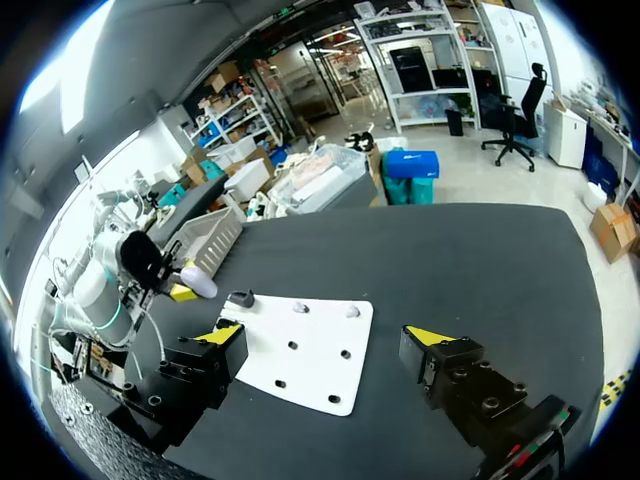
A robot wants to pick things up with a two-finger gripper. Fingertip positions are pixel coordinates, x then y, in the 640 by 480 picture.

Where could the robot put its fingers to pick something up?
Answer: [[296, 318], [305, 299]]

